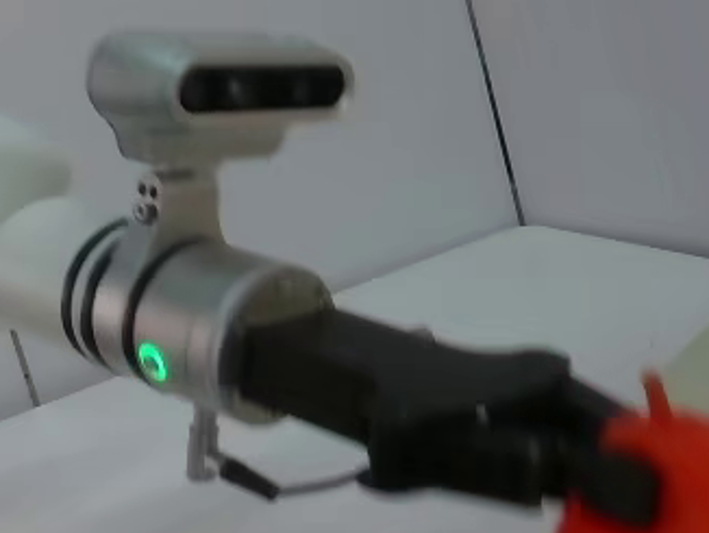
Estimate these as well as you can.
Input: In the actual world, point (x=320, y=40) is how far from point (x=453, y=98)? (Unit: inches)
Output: 4.8 inches
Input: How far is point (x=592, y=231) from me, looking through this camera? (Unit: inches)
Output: 38.6 inches
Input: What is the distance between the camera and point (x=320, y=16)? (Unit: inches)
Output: 38.2 inches
